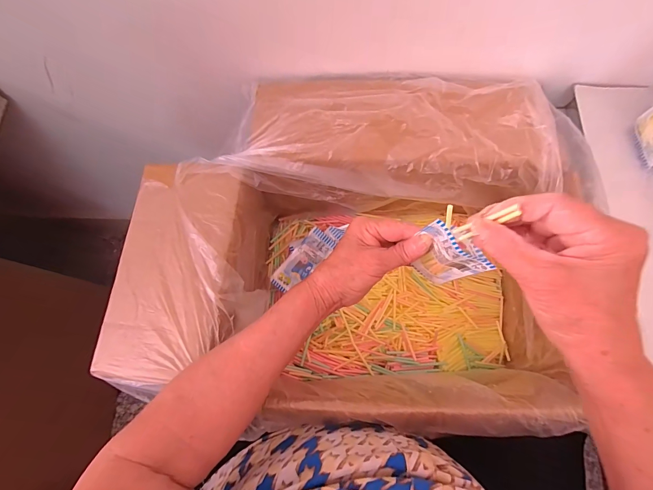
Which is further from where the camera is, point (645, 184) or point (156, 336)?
point (645, 184)

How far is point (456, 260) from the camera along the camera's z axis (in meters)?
0.28

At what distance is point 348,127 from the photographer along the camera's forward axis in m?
0.34

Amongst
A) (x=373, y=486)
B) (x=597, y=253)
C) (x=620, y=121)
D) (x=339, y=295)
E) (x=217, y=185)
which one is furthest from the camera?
(x=620, y=121)

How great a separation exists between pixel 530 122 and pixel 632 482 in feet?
1.08

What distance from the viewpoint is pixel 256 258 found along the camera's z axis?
17.71 inches

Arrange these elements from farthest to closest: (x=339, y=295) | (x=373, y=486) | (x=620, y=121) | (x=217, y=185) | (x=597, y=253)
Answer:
1. (x=620, y=121)
2. (x=217, y=185)
3. (x=339, y=295)
4. (x=373, y=486)
5. (x=597, y=253)

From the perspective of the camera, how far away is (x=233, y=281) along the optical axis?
34.5 centimetres

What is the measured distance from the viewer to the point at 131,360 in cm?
32.7

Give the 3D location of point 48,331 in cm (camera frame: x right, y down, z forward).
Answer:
(-57.5, 17.8, 67.1)

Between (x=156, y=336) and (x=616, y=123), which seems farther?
(x=616, y=123)

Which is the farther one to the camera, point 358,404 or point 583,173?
point 583,173

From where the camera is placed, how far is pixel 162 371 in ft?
1.05

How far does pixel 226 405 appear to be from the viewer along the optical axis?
0.869 ft

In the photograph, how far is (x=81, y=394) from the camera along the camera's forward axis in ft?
2.52

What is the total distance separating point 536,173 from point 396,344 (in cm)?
28.6

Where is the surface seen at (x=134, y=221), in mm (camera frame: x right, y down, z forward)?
(-215, -27, 363)

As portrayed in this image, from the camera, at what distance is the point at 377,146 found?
1.158ft

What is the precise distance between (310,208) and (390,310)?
0.20m

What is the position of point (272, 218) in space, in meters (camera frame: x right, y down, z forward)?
(-0.083, -0.041, 0.498)

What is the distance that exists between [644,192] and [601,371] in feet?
1.08

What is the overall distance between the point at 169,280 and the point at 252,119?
22.1 cm

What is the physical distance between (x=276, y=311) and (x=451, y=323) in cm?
31.8
